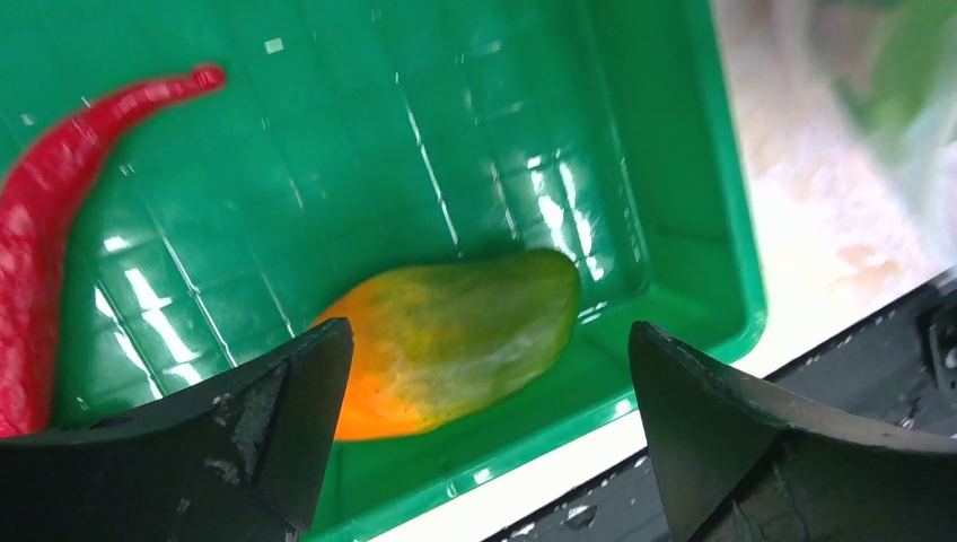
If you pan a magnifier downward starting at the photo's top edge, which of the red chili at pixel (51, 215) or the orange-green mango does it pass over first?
The red chili.
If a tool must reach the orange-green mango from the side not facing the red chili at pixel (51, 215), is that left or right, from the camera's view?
Right.
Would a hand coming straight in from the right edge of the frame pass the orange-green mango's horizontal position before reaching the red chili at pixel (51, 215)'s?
Yes.
